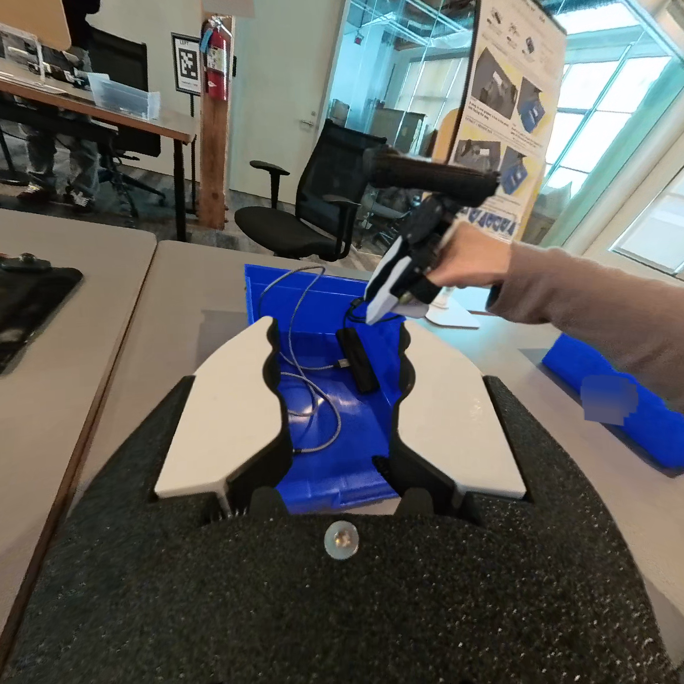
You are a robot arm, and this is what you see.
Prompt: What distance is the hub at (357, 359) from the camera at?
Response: The depth is 0.42 m.

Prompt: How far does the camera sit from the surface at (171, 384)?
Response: About 0.33 m.

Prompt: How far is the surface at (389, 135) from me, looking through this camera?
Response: 3.57 m.

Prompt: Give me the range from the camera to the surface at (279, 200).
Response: It's about 3.72 m away.

